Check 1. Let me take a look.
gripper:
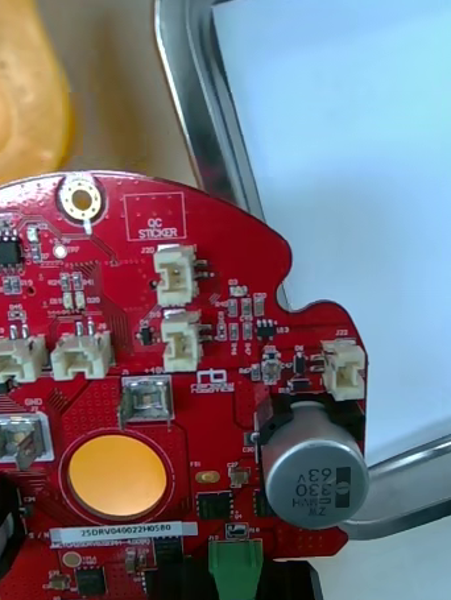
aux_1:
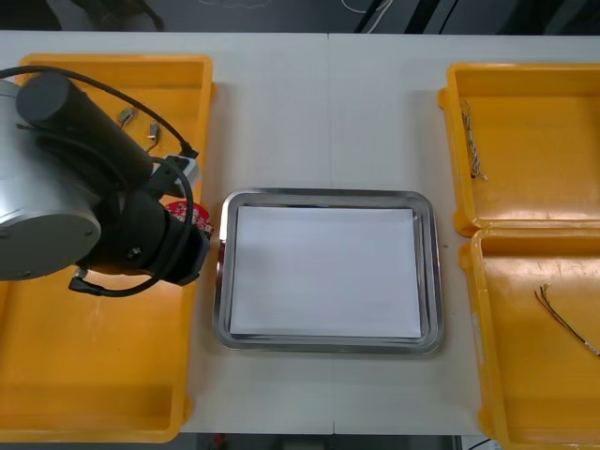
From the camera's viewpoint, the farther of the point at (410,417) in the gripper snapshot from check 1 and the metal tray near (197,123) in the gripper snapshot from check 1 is the point at (410,417) in the gripper snapshot from check 1.
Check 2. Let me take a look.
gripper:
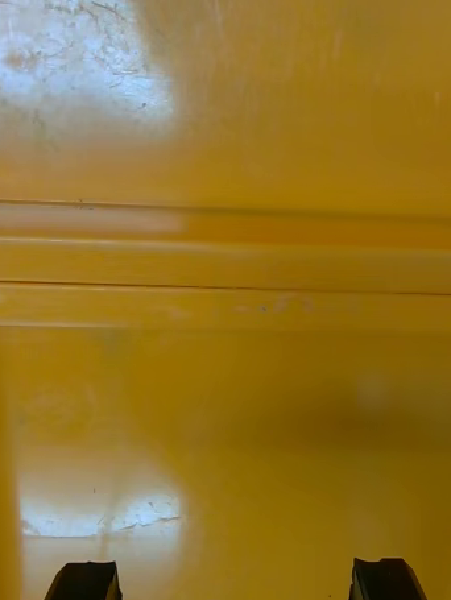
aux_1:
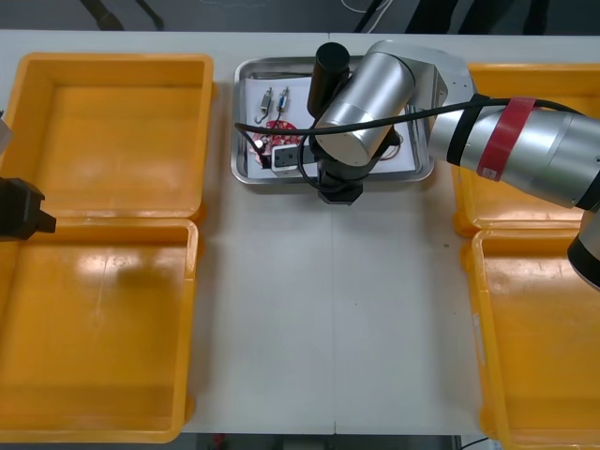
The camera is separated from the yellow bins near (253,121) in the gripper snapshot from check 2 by 0.221 m.
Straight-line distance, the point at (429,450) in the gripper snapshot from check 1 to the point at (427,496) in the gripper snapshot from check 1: 0.026 m.
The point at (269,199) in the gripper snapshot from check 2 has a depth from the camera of 0.229 m.
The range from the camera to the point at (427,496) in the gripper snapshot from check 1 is 0.236 m.
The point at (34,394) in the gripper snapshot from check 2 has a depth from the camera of 0.250 m.
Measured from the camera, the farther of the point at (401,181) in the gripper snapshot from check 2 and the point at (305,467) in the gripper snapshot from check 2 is the point at (305,467) in the gripper snapshot from check 2.
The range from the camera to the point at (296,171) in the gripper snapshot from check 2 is 0.226 m.
